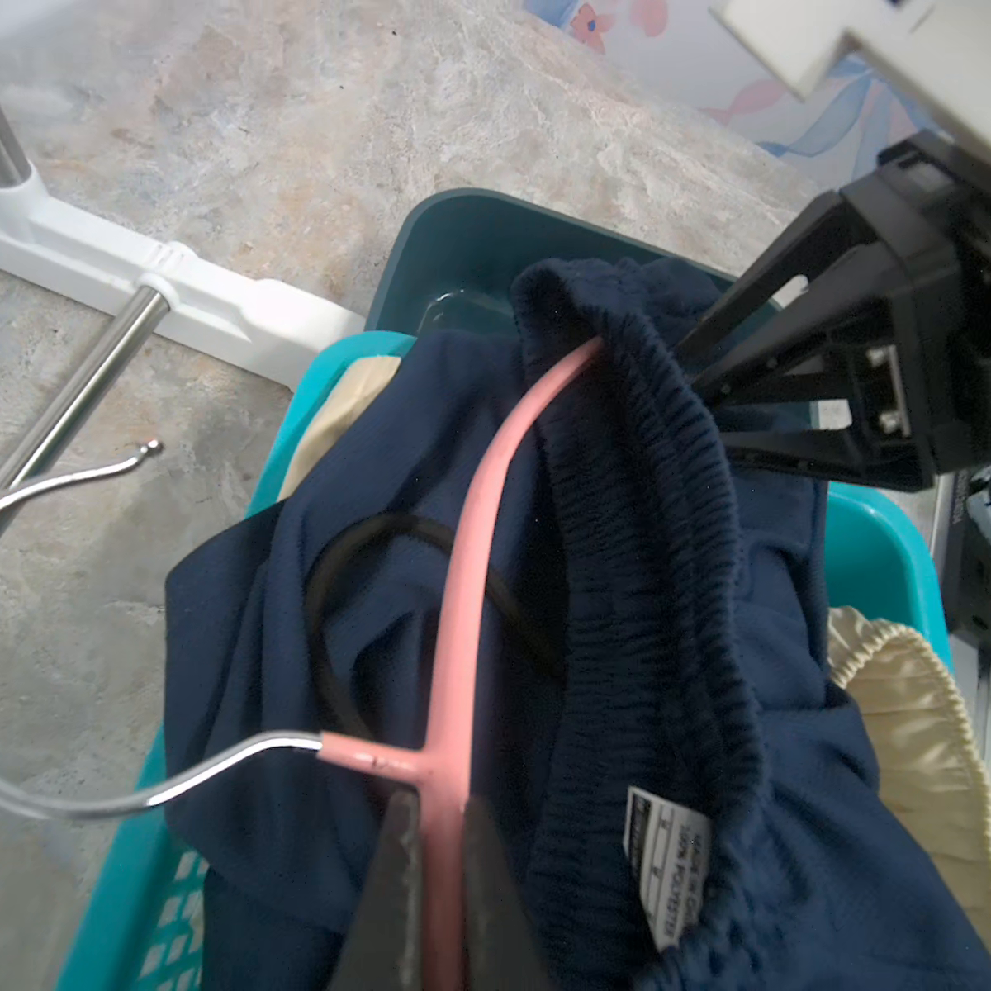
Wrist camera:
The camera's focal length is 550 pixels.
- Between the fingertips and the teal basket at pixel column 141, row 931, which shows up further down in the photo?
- the teal basket at pixel column 141, row 931
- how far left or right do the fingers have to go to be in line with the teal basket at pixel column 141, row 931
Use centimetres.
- left by 8.0cm
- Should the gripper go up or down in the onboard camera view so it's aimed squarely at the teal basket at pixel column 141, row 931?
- down
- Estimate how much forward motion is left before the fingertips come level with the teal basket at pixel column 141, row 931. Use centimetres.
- ~1.8cm
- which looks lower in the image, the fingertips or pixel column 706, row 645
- the fingertips
